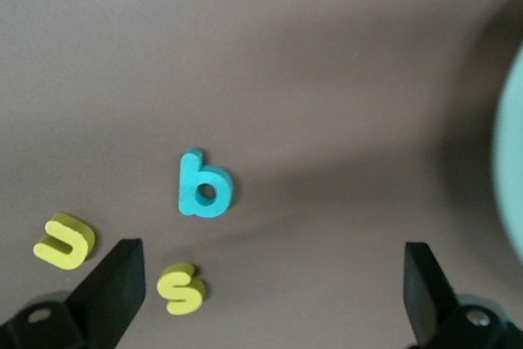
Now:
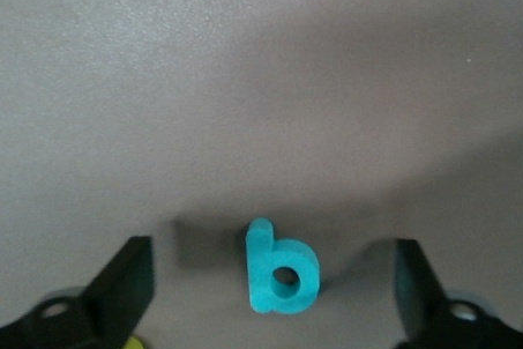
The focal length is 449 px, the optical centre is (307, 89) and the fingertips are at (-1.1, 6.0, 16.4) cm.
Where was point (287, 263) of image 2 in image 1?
[209, 181]
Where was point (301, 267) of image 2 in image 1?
[219, 185]
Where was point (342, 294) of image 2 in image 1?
[245, 207]
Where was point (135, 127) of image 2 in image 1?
[108, 69]
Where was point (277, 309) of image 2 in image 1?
[198, 213]
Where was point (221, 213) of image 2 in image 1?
[165, 139]
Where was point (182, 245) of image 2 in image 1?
[133, 158]
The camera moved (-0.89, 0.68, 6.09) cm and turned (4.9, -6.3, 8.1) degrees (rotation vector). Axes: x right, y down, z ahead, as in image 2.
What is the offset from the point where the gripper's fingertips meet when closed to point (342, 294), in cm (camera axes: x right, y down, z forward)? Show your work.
In image 1: (245, 207)
Lens distortion: small
With the camera's turn undone = (245, 207) rotated by (-4.9, 6.3, -8.1) degrees = (314, 252)
Parallax in y = 252 - 294 = -42 px
Pixels from centre = 252 - 89 = 163 px
Depth = (focal length * move down - pixels from centre * move ahead) / parallax = (449 * 0.68 - 163 * 6.09) / (-42) = (305.32 - 992.67) / (-42) = -687.35 / (-42) = 16.4 cm
Right of the camera = (x - centre x) * depth / focal length = (342 - 307) * 16.4 / 449 = 1.3 cm
Down from the camera = (y - centre y) * depth / focal length = (294 - 89) * 16.4 / 449 = 7.5 cm
From the fingertips = (right, down, depth) - fingertips = (1.3, 7.5, 16.4) - (-1.1, 6.0, 16.4) = (2.4, 1.5, 0.0) cm
Between the fingers? maybe
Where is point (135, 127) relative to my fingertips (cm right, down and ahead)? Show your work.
In image 1: (108, 69)
Lens distortion: small
With the camera's turn undone = (108, 69) rotated by (-4.9, 6.3, -8.1) degrees = (166, 131)
Parallax in x = 166 - 135 = 31 px
Pixels from centre = 166 - 307 = -141 px
Depth = (focal length * move right - pixels from centre * move ahead) / parallax = (449 * (-0.89) - (-141) * 6.09) / 31 = (-399.61 - (-858.69)) / 31 = 459.08 / 31 = 14.8 cm
Right of the camera = (x - centre x) * depth / focal length = (135 - 307) * 14.8 / 449 = -5.7 cm
Down from the camera = (y - centre y) * depth / focal length = (127 - 89) * 14.8 / 449 = 1.3 cm
From the fingertips = (right, down, depth) - fingertips = (-5.7, 1.3, 14.8) - (-1.1, 6.0, 16.4) = (-4.6, -4.7, -1.6) cm
Between the fingers? no
